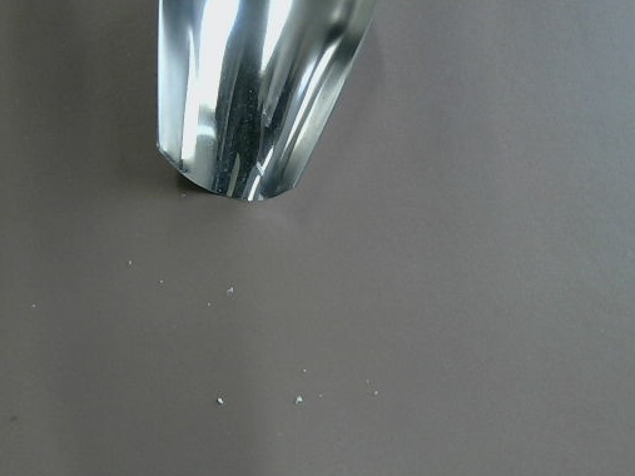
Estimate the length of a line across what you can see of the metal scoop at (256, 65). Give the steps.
Actual size: about 8.9 cm
Opposite edges: (157, 65), (352, 65)
Size in the image = 352 - 157 = 195 px
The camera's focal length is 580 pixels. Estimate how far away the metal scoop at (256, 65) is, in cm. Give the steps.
Distance = focal length * actual size / size in the image = 580 * 8.9 / 195 = 26.5 cm
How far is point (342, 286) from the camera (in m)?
0.290
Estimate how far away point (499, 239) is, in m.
0.286
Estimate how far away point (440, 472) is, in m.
0.286
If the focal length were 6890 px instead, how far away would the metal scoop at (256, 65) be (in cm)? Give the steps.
Distance = focal length * actual size / size in the image = 6890 * 8.9 / 195 = 314.5 cm
